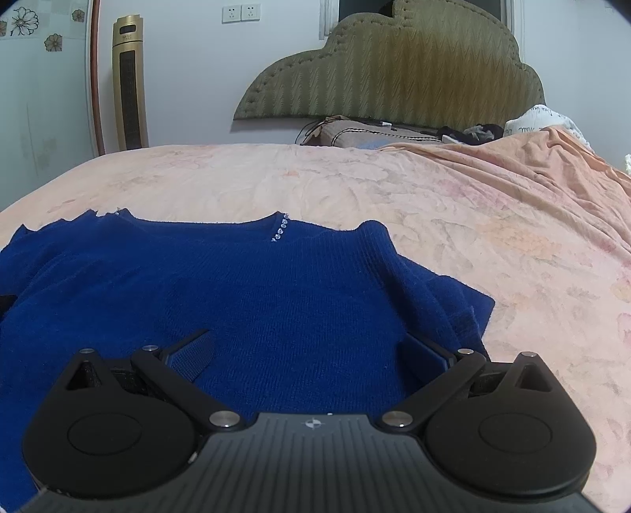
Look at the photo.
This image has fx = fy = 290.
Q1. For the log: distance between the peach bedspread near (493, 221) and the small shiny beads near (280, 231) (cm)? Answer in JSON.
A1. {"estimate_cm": 25.3}

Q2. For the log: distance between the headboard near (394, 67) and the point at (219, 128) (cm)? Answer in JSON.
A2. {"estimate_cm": 87.3}

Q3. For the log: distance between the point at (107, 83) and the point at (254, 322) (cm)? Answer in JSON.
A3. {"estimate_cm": 157.1}

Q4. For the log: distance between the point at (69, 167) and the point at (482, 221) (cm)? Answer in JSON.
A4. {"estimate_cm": 146.9}

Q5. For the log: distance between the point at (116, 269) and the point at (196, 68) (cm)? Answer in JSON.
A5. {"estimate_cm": 130.2}

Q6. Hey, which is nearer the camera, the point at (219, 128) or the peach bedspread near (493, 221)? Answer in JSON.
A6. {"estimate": "peach bedspread near (493, 221)"}

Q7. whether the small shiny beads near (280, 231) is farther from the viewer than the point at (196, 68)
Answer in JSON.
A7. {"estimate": false}

